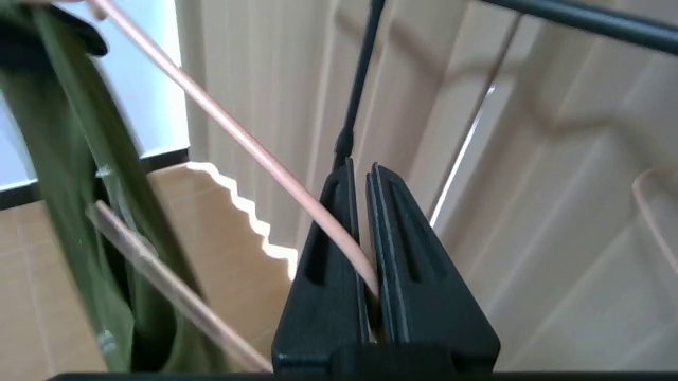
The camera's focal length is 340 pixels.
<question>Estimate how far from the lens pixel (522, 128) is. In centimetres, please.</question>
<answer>Close to 57.9 centimetres.</answer>
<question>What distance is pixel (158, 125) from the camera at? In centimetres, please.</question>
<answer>Depth: 178.4 centimetres.</answer>
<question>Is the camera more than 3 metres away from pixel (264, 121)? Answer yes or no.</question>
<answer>no</answer>
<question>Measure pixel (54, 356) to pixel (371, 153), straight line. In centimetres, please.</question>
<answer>roughly 120.4 centimetres</answer>
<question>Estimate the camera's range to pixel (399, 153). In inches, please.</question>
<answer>Depth: 32.9 inches.</answer>
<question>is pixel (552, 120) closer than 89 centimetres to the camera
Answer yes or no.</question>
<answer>yes</answer>
